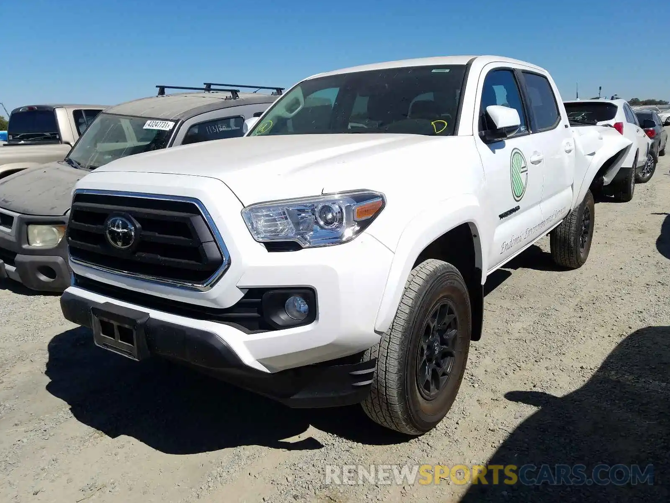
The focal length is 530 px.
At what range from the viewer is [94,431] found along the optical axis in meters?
2.83

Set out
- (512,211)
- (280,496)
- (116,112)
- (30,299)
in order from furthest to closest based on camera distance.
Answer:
(116,112)
(30,299)
(512,211)
(280,496)

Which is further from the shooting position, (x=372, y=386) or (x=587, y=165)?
(x=587, y=165)

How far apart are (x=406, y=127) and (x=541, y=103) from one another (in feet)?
5.86

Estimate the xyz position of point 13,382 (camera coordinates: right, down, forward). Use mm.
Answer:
(-2053, 837, 3407)

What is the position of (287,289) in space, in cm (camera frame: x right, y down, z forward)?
(-18, 15, 205)

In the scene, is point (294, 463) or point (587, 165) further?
point (587, 165)

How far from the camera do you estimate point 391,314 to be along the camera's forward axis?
2170 millimetres

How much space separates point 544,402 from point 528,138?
1.88 m

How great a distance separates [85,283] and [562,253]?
4.24m

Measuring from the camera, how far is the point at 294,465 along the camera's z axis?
2536mm

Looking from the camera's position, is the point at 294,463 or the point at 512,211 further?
the point at 512,211

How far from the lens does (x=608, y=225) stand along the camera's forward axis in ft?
24.0

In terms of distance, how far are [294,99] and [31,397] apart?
2672mm

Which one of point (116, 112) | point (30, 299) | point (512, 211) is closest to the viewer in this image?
point (512, 211)

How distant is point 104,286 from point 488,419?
2091 mm

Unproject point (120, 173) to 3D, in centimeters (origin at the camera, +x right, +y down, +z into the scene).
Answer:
(-101, -37, 252)

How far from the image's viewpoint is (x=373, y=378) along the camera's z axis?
91.2 inches

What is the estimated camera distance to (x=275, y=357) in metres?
2.11

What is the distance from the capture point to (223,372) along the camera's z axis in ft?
7.34

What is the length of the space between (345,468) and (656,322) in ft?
9.21

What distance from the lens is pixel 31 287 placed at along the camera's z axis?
15.6 ft

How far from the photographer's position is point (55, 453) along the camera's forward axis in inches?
105
